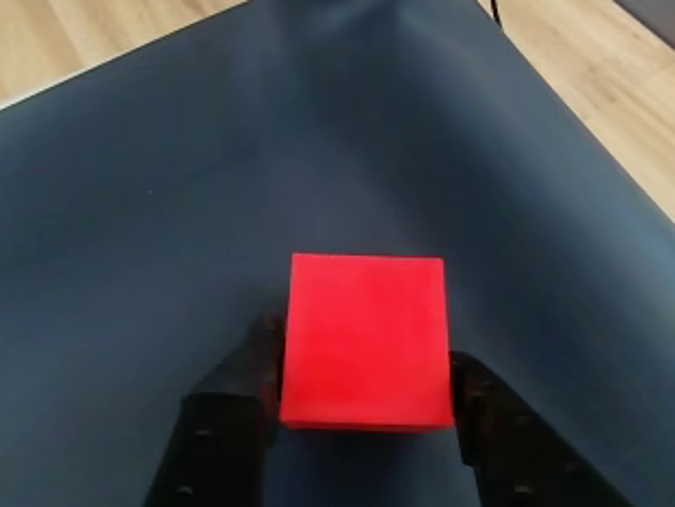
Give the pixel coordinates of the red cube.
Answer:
(364, 339)

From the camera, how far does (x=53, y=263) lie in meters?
0.168

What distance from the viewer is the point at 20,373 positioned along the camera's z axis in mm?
158

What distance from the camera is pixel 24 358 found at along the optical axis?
160 millimetres

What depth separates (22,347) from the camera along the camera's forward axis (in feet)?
0.526

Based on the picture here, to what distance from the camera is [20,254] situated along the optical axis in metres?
0.168

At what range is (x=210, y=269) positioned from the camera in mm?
169
